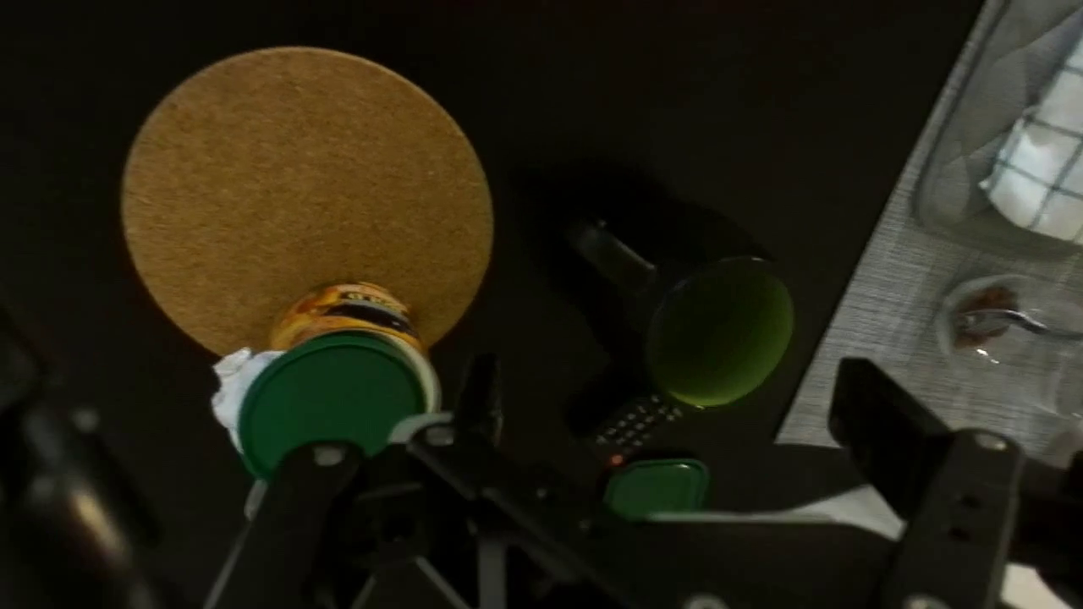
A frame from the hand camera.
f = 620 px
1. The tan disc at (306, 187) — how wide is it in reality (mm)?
122 mm
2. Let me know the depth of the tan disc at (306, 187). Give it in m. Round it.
0.32 m
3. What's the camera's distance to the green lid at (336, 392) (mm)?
295 mm
